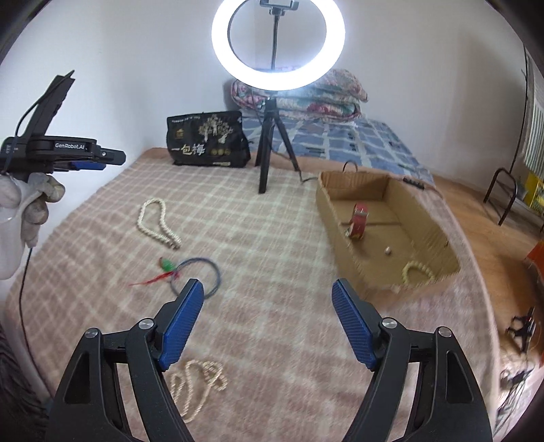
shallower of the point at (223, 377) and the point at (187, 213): the point at (223, 377)
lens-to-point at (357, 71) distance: 109.6 centimeters
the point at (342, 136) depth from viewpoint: 82.2 centimeters
